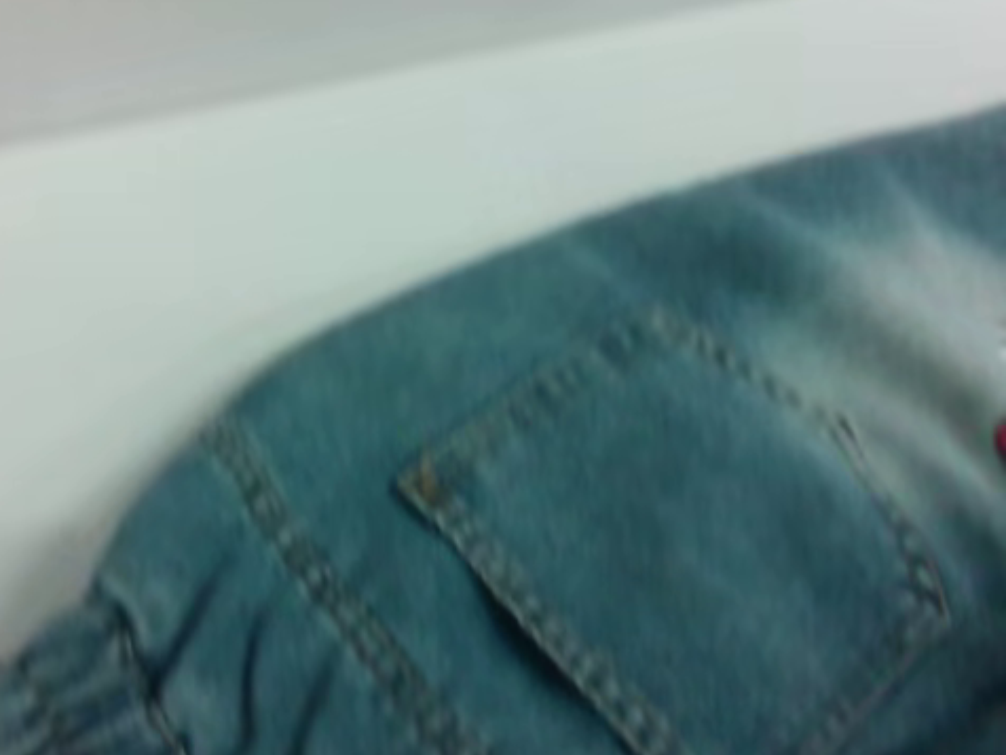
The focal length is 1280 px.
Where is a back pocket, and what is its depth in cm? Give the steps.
Pixel: (683, 527)
Edge pixels: (545, 371), (859, 720)
Size in the image = √((859 - 545)² + (720 - 371)²) = 469 px
Actual size ≈ 11.9 cm
Depth = focal length × actual size / size in the image = 1280 × 11.9 / 469 = 32.5 cm
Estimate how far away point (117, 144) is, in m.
0.36
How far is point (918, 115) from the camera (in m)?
0.47
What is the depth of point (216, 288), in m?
0.35
